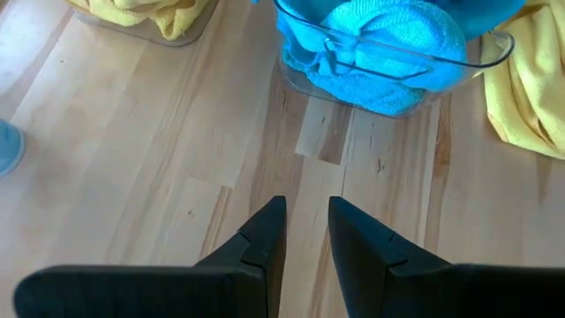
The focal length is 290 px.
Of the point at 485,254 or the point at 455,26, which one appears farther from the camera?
the point at 485,254

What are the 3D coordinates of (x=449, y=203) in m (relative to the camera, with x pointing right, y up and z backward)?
(0.151, -0.039, -0.261)

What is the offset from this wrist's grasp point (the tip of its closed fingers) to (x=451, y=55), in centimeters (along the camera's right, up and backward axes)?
(9.9, 8.9, -7.6)

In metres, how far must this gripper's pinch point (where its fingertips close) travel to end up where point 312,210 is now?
0.147

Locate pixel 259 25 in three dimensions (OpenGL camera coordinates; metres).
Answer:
(-0.028, 0.146, -0.305)

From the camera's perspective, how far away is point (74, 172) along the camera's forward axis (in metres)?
0.254

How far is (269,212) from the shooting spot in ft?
0.290

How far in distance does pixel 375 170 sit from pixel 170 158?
19.0cm

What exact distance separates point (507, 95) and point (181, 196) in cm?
33.0

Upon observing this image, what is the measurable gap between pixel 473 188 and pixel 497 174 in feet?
0.098

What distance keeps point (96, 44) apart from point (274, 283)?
0.330m

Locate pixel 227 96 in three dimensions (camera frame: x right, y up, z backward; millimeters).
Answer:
(-56, 64, -281)

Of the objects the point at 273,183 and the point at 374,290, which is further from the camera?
the point at 273,183

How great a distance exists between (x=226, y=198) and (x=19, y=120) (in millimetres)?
210

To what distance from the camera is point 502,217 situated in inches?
10.20

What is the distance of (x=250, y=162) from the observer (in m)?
0.264

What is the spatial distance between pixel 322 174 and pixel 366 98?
0.080m

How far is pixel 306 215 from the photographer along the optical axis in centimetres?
25.3

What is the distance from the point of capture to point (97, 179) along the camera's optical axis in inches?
9.97

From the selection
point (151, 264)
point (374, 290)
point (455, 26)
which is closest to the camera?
point (374, 290)

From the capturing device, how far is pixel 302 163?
0.265m

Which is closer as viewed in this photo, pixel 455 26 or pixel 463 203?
pixel 455 26

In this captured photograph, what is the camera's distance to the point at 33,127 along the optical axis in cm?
26.4

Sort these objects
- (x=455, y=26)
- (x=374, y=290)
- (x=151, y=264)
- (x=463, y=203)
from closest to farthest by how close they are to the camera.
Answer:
(x=374, y=290), (x=455, y=26), (x=151, y=264), (x=463, y=203)

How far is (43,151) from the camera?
0.258 m

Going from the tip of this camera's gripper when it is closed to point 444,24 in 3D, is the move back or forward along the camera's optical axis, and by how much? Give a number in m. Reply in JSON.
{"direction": "forward", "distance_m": 0.065}

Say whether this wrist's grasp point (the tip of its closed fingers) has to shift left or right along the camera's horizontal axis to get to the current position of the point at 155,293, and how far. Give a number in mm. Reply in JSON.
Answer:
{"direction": "left", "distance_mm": 26}
